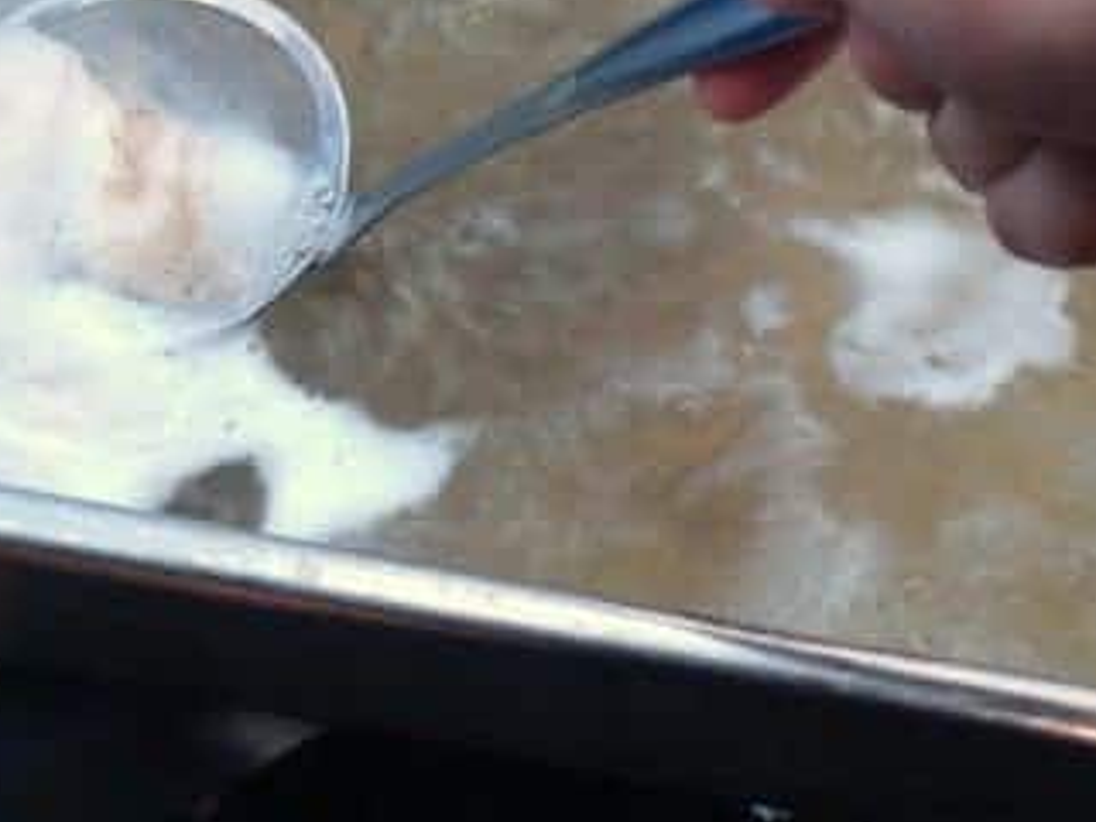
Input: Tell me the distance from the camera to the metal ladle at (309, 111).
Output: around 996 mm
